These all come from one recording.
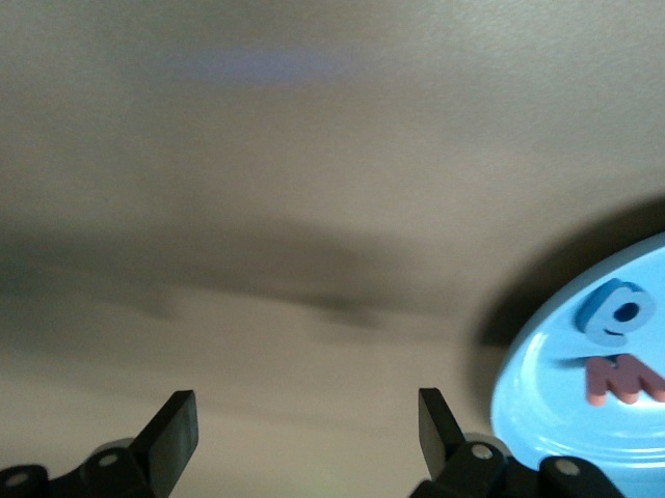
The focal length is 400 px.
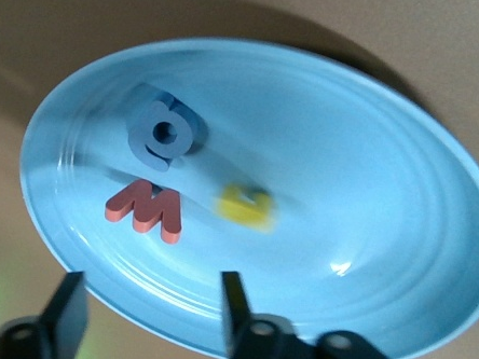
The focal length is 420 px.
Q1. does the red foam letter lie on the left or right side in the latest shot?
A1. left

